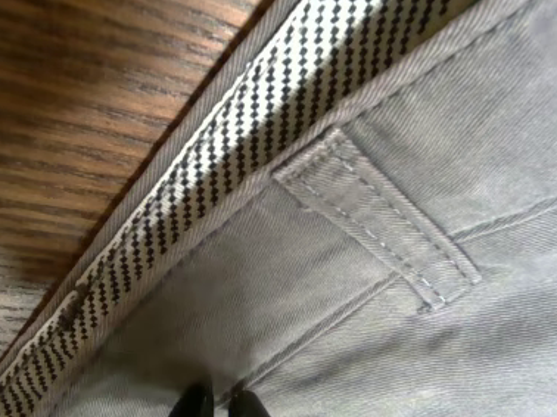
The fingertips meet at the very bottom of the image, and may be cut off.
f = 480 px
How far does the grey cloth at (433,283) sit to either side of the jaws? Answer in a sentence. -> My estimate is 39 millimeters to the right.
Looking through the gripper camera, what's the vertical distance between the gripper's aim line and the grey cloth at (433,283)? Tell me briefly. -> 27 millimeters up in the wrist view.
